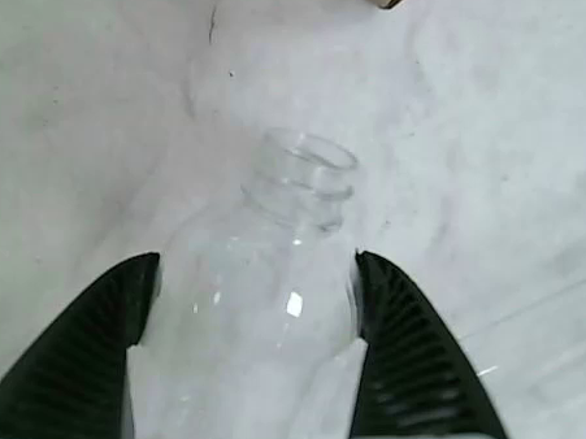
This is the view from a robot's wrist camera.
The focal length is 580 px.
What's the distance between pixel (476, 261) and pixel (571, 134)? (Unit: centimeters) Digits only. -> 4.7
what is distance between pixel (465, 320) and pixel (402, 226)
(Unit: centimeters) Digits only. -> 3.3
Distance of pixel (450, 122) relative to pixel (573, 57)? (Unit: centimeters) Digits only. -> 4.2
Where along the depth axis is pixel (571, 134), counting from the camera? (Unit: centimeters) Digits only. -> 17.6
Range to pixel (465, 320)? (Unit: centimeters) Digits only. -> 17.3
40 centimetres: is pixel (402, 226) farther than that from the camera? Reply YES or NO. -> NO
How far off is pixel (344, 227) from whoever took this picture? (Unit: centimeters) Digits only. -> 16.8
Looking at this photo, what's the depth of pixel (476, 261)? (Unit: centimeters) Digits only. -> 17.3
